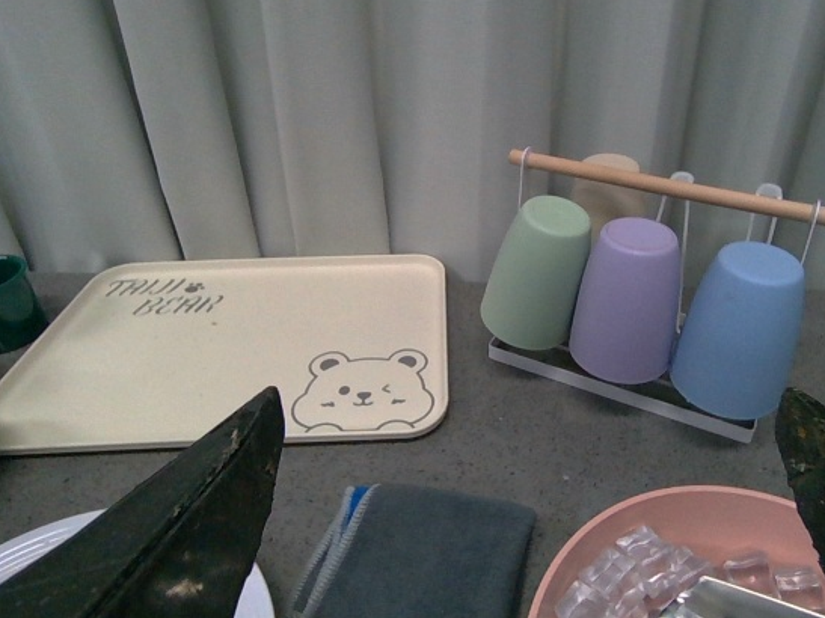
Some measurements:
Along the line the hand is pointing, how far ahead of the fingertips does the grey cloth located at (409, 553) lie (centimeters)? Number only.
15.2
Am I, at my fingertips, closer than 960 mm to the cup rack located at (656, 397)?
yes
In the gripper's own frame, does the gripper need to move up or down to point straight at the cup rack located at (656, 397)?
down
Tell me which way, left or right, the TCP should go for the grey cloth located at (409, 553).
left
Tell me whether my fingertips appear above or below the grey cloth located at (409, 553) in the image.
above
